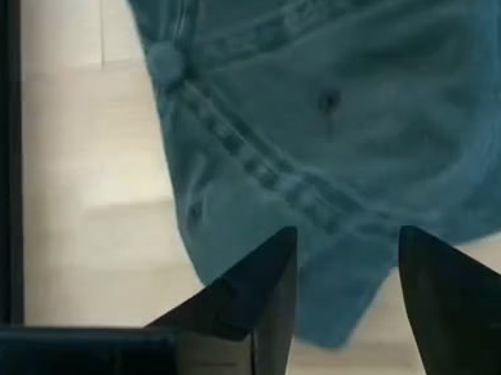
[request] Which direction word would guide someone correctly about where the top button at (167, 59) is relative to the grey hat, right or left?
[reply] left
[request] Which way, right or left, would the top button at (167, 59) travel in the picture if someone kicked it straight away from the grey hat?
[reply] left
